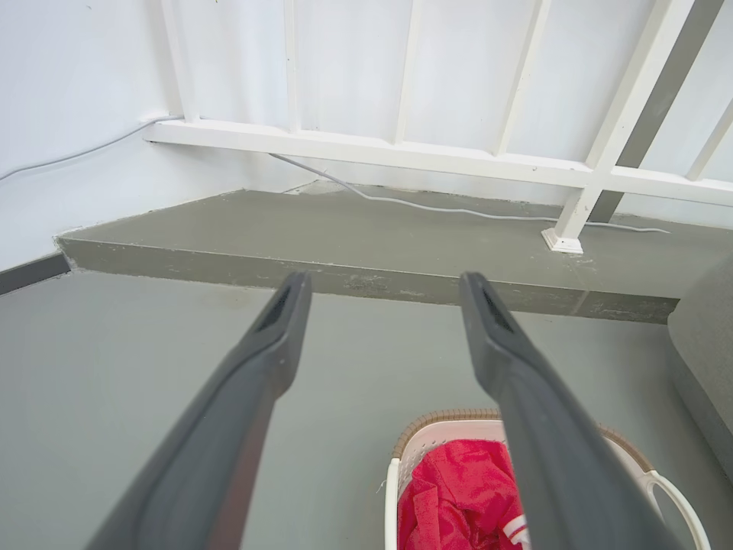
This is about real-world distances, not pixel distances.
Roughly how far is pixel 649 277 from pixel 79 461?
3.290 feet

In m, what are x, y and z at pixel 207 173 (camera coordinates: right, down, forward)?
(-0.338, -0.217, 0.788)

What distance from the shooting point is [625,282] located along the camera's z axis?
724 mm

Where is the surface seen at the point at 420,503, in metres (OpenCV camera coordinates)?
(0.054, 0.230, 0.378)

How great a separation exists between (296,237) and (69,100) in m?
0.42

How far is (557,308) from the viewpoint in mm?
722

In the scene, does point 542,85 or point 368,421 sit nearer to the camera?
point 368,421

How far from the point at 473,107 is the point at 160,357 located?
81.6cm

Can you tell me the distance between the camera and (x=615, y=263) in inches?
30.18

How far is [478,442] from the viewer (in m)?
0.43

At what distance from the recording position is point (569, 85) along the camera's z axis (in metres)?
0.81

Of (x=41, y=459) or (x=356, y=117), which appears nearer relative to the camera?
(x=41, y=459)

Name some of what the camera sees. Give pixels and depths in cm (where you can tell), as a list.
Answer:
- white railing (418, 152): 66.9 cm
- basket (434, 431): 41.2 cm
- thin cable (456, 211)

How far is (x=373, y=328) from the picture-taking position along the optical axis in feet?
2.21

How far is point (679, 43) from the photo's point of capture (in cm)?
68.9

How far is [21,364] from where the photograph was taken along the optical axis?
1.832 ft

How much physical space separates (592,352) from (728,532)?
0.30 metres
